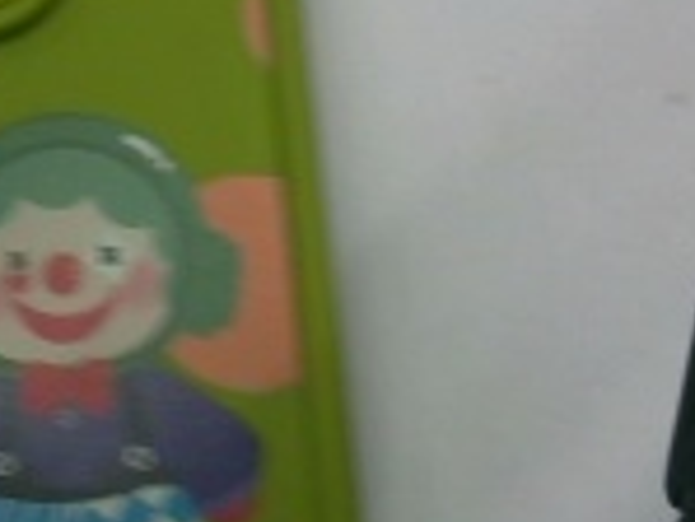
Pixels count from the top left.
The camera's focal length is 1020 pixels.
Question: Which one's nearer, the green phone case at (x=81, y=309) or the point at (x=436, y=188)?
Answer: The green phone case at (x=81, y=309)

Question: At what distance from the camera does the point at (x=104, y=347) appear?
Answer: Roughly 13.6 cm

Question: Camera distance of the point at (x=314, y=188)?
Answer: Roughly 14.7 cm

Question: What's the depth to the point at (x=272, y=25)?
Answer: Roughly 15.3 cm

